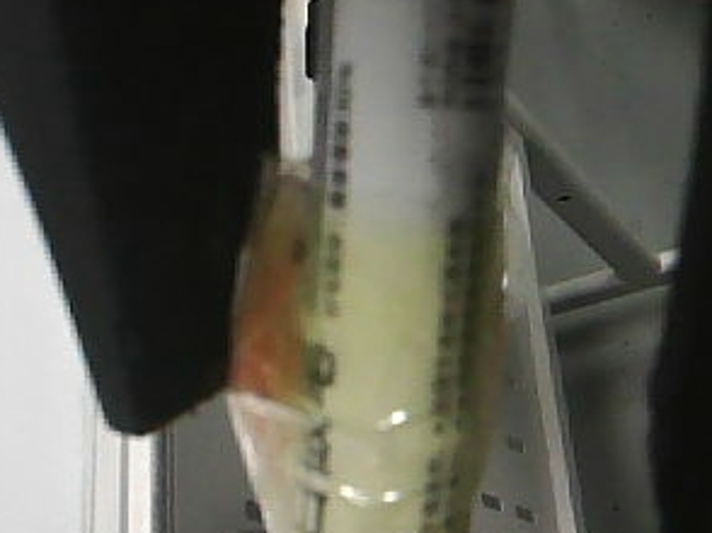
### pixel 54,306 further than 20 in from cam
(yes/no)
no

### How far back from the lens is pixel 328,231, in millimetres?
It's roughly 92 mm from the lens.

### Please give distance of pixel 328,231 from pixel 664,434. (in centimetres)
About 2.9 cm, straight-line.

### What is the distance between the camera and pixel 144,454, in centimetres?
Pixel 144,454 sits about 30.2 cm away.

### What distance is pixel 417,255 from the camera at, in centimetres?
I'd say 9.2 cm.

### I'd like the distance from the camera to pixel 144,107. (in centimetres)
7.8 cm from the camera.

